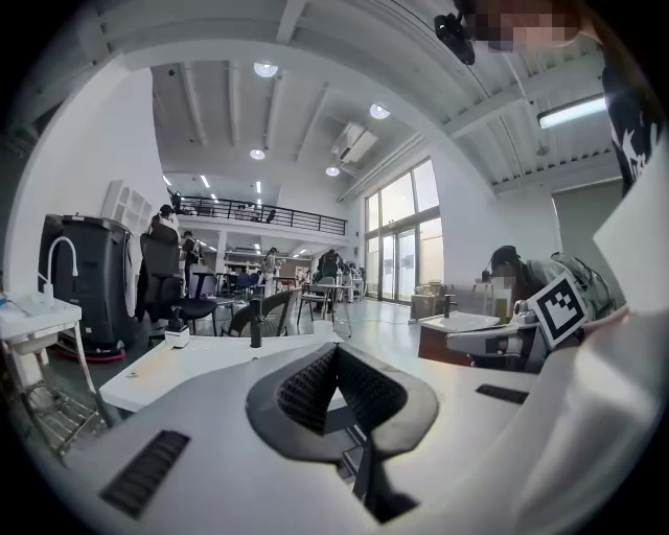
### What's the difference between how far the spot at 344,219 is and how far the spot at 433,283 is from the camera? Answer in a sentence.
The spot at 344,219 is 13.8 ft farther back.

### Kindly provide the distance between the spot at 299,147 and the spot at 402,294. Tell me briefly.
Roughly 22.0 ft in a straight line.

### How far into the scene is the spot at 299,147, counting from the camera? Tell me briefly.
17.8 ft, roughly.

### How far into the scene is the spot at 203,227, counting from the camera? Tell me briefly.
About 15.6 ft.

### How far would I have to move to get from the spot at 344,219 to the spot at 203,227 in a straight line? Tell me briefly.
Around 19.5 ft.

